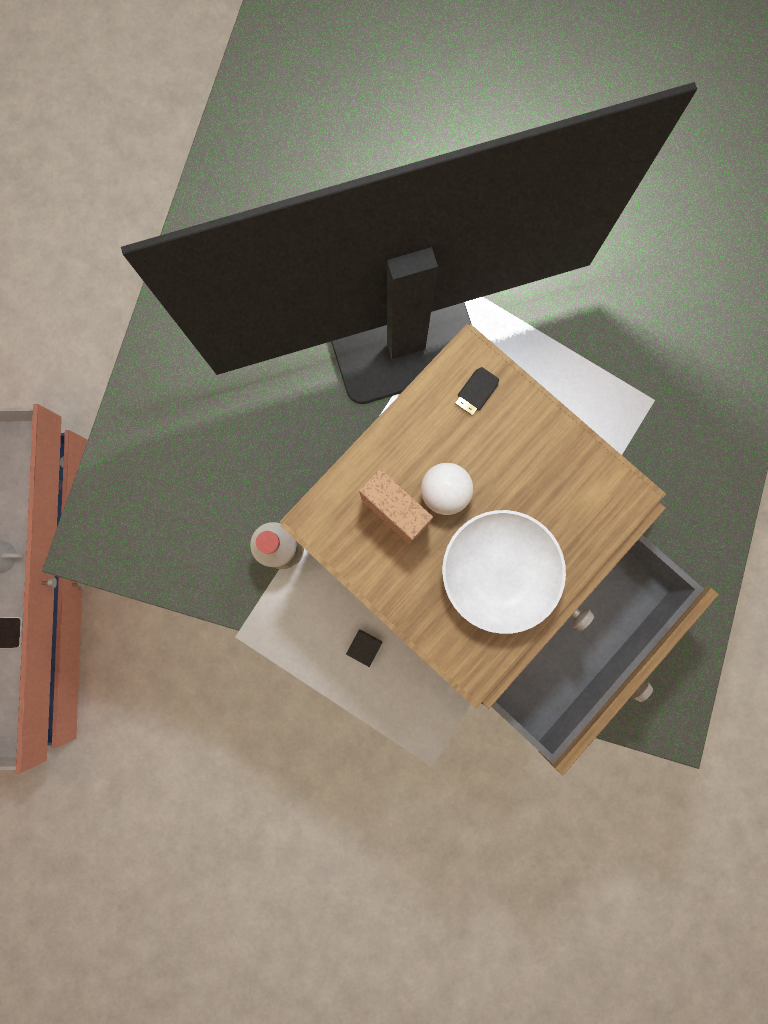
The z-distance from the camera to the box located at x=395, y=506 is 26 inches.
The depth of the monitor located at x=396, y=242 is 30 inches.
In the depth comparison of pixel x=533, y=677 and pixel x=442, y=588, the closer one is pixel x=442, y=588.
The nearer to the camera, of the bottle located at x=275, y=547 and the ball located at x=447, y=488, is the ball.
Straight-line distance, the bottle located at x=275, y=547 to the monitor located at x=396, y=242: 16 inches.
